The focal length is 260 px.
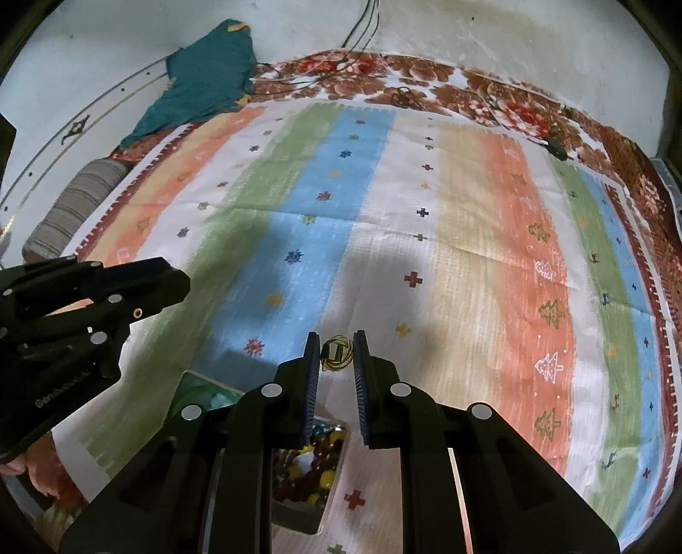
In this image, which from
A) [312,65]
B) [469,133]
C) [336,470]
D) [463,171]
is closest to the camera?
[336,470]

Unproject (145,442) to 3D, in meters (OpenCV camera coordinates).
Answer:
(-0.209, 0.175, 0.180)

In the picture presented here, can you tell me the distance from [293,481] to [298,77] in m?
0.946

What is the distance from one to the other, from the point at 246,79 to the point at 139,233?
2.149 ft

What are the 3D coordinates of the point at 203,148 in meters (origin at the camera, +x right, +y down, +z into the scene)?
(-0.311, -0.294, 0.484)

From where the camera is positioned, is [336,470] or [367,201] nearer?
[336,470]

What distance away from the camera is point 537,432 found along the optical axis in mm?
177

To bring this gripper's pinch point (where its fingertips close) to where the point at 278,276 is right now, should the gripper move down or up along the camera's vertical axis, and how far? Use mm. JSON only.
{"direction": "up", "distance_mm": 39}

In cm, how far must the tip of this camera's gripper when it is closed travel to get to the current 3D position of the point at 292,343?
13.8

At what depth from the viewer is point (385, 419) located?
70 mm

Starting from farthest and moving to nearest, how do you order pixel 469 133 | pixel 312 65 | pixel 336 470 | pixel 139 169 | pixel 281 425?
pixel 312 65
pixel 139 169
pixel 469 133
pixel 336 470
pixel 281 425

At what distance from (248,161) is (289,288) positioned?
11.49 inches

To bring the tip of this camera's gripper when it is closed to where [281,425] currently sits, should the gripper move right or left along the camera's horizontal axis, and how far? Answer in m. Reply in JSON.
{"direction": "left", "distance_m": 0.018}

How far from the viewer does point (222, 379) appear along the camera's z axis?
0.770 ft

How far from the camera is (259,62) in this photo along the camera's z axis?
712 millimetres

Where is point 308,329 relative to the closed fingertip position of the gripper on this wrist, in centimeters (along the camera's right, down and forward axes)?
(-3.3, 1.5, 13.2)

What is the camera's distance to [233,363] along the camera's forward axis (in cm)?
24.4

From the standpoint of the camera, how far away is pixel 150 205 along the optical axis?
398 millimetres

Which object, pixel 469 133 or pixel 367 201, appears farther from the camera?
pixel 469 133

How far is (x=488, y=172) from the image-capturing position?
38.4cm

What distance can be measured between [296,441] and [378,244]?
0.263 meters

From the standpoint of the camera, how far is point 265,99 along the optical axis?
60.9cm

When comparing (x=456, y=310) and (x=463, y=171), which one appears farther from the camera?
(x=463, y=171)

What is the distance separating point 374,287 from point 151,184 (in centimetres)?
52.9

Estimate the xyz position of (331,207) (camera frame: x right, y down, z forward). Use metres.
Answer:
(-0.012, -0.097, 0.350)

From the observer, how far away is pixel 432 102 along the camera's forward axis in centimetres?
53.2

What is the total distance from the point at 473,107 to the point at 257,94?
2.057 ft
